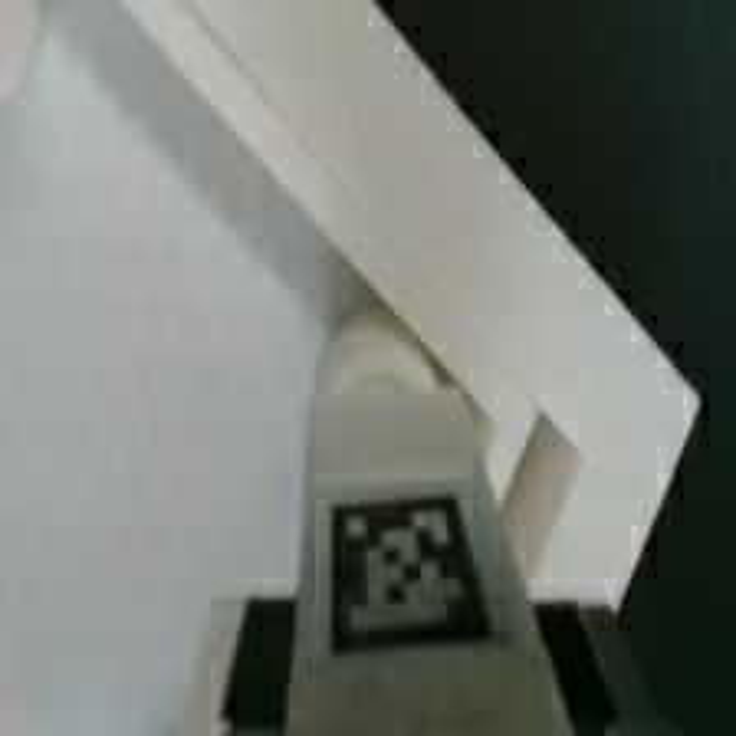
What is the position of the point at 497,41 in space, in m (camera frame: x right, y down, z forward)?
(0.031, -0.045, 0.130)

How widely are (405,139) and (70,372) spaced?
9.5cm

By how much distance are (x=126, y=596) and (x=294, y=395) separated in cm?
5.7

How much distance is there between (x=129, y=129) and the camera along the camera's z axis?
12.9cm

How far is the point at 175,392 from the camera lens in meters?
0.138

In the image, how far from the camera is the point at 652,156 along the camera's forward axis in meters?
0.135

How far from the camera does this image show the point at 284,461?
0.141 metres

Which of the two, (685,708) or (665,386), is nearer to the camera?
(665,386)

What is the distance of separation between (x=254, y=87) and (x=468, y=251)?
0.047m

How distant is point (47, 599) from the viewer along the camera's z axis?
0.474 ft

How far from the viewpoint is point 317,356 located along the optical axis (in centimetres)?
13.7

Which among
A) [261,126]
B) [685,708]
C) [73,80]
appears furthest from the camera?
[685,708]

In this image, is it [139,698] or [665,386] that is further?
[139,698]

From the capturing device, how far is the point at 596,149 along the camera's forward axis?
0.134 m

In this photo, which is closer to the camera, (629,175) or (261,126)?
(261,126)

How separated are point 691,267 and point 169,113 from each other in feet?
0.450

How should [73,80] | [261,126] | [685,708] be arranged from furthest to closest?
[685,708] > [73,80] > [261,126]

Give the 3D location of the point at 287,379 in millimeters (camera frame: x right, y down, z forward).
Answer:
(-23, 3, 138)

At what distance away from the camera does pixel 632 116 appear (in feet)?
0.437

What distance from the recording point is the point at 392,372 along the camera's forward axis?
0.118 metres

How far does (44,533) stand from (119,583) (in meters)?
0.021

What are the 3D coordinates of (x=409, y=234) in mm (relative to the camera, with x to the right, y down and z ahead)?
(7, -15, 108)
